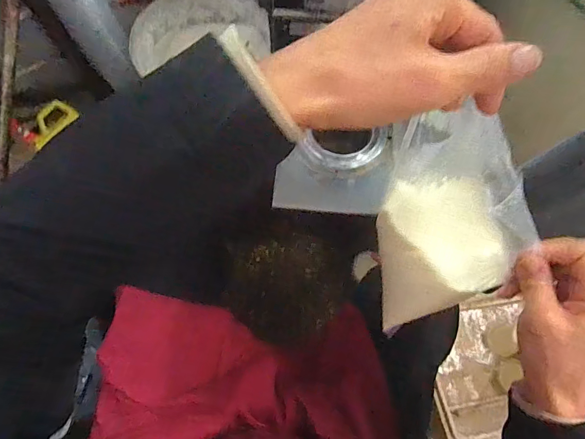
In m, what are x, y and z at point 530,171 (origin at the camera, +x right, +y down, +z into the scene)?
(0.271, -0.055, 0.438)

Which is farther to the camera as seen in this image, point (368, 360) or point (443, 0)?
point (368, 360)

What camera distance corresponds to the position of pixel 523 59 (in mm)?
203

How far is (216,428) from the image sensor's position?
47.6cm

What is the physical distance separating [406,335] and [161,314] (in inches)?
13.14

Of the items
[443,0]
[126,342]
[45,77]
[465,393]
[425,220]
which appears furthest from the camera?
[465,393]

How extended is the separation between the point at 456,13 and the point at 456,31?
10 mm

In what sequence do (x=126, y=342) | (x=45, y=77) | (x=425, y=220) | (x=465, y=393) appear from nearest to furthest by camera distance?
1. (x=425, y=220)
2. (x=126, y=342)
3. (x=45, y=77)
4. (x=465, y=393)

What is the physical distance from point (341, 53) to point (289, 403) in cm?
46.1

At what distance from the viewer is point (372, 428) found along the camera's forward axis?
50.6 cm

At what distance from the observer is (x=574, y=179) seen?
0.40 meters

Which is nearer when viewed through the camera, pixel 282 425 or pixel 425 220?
pixel 425 220

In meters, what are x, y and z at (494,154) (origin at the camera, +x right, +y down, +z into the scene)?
(0.155, -0.050, 0.296)

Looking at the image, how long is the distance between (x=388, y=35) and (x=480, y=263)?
0.908ft

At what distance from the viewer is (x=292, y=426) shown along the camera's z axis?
1.643 ft

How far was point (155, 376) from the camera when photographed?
0.49 meters

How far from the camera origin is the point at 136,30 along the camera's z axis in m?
0.61

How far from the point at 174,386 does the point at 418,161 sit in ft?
1.31

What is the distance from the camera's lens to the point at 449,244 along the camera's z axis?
0.40 meters

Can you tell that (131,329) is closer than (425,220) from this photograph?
No

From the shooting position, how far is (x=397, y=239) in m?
0.43

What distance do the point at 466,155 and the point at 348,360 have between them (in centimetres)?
33.8

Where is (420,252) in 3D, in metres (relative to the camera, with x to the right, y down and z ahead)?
(0.139, 0.036, 0.417)
